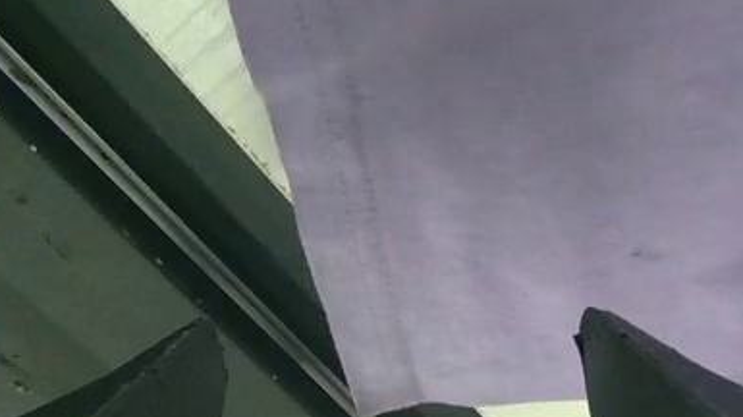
Left/right direction to push the sleeve at (639, 95) to the black rail at (80, 172): left.
Along the image's vertical axis, the black rail at (80, 172) is displaced from the sleeve at (639, 95) in this direction: down.
